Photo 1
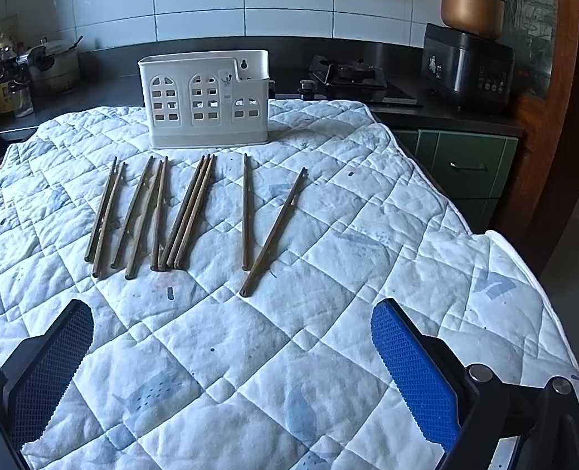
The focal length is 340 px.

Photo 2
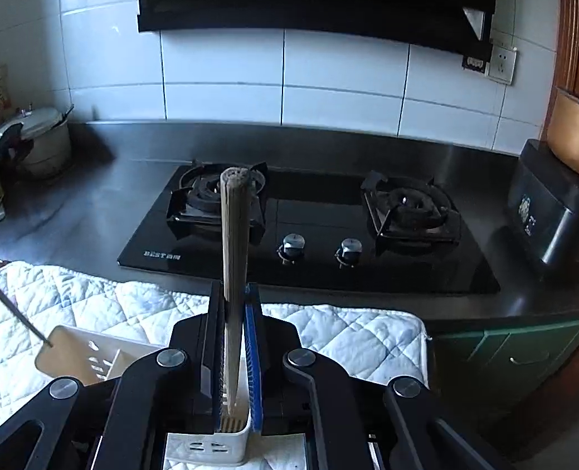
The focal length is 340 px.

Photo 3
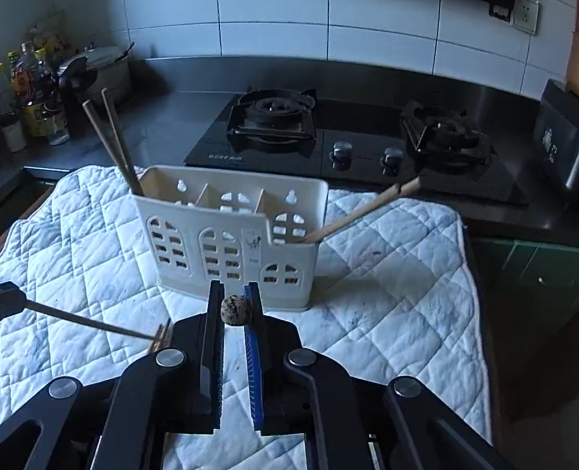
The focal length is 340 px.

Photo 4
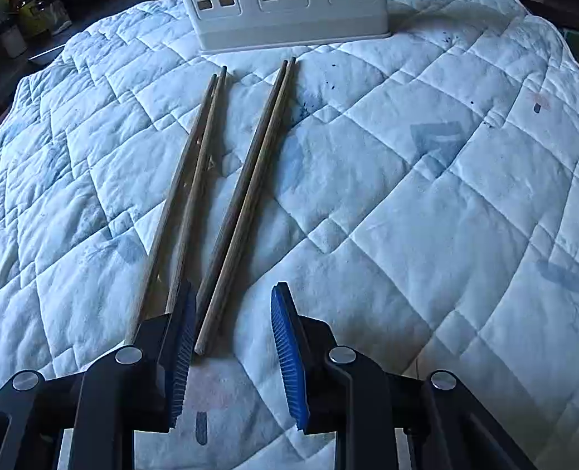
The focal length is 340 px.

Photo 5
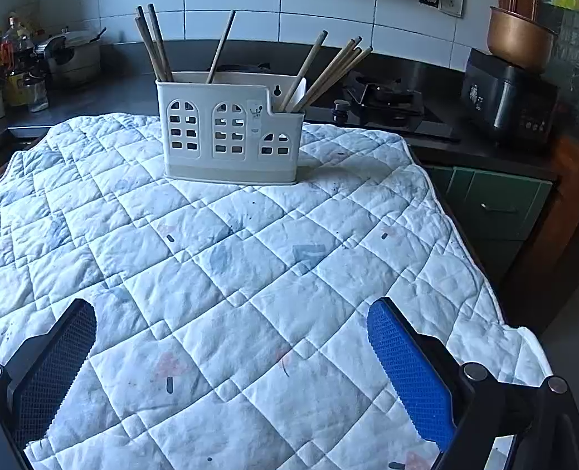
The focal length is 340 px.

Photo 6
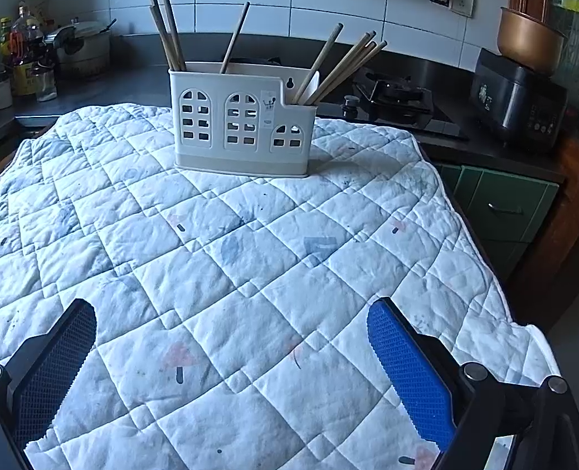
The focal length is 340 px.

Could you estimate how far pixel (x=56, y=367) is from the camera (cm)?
Approximately 7.0 cm
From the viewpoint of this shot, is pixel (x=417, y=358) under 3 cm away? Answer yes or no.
No
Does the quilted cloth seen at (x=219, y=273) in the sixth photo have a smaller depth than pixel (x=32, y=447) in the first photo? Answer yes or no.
No
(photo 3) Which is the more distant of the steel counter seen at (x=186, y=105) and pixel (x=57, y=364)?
The steel counter seen at (x=186, y=105)
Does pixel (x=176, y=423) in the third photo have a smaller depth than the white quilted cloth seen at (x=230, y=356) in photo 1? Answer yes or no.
Yes
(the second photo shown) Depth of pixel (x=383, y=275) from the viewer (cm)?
Approximately 61.7 cm
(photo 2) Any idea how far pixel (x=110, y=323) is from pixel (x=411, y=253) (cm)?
Approximately 56.2 cm
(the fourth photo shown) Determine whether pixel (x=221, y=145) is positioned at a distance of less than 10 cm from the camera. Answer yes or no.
No
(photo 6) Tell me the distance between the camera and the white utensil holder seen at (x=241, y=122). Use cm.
Approximately 42.1 cm
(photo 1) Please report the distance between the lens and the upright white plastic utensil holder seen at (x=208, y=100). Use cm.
Approximately 46.7 cm
